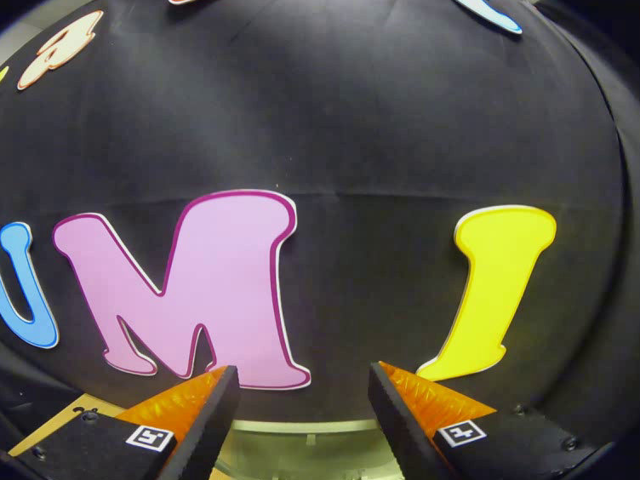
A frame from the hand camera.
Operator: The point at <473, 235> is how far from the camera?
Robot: 25.7 cm
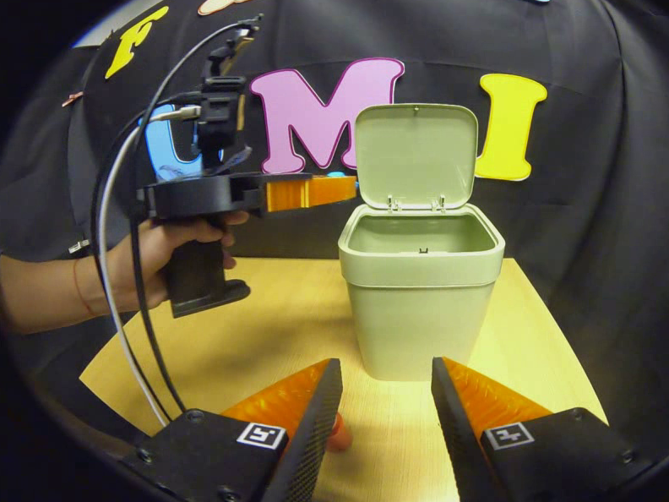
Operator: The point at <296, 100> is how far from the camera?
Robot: 51.0 cm
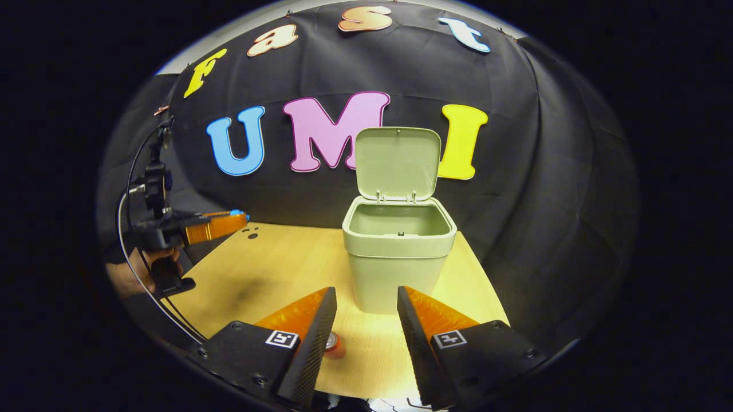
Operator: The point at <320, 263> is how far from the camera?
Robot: 59.3 cm
